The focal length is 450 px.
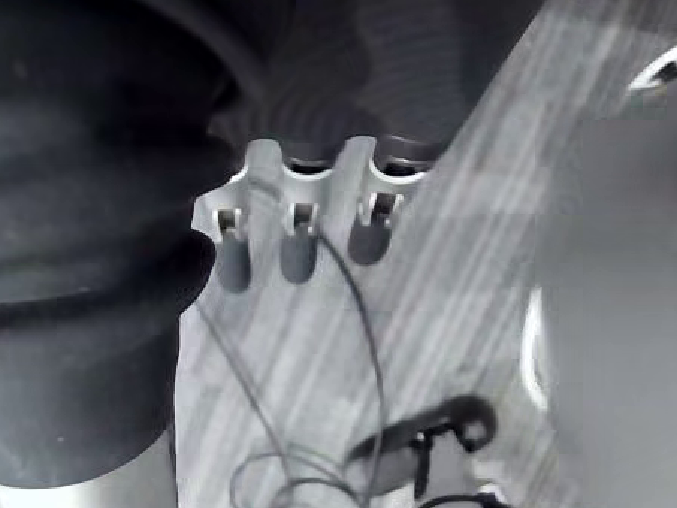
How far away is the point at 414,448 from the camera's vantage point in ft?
1.944

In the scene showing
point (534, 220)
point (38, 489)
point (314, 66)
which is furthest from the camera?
point (534, 220)

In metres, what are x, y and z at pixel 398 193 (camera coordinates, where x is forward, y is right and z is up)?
(0.178, 0.022, 0.023)

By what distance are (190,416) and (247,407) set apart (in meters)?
0.097

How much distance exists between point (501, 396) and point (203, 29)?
61.2 centimetres

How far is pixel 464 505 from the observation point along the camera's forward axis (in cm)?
41.8

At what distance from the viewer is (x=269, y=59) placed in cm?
6.4

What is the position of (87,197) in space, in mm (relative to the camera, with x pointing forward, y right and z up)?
(47, -28, 6)

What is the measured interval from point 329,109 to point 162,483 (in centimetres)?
8.3

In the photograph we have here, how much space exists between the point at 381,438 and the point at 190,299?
1.981ft

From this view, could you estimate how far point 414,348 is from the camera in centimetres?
59.5

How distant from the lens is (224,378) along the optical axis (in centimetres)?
63.0

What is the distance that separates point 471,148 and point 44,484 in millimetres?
597

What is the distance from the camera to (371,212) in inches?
7.58

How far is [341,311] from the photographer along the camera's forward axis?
611mm

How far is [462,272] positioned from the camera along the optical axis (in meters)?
0.591

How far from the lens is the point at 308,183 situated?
0.180 meters

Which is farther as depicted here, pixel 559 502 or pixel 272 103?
pixel 559 502

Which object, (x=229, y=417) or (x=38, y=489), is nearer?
(x=38, y=489)

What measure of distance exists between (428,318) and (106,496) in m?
0.553

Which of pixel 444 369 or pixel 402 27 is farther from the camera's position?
pixel 444 369

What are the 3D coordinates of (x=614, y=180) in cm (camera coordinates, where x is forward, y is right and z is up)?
(12.6, 6.9, 1.8)

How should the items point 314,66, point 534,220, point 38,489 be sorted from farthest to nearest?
1. point 534,220
2. point 314,66
3. point 38,489
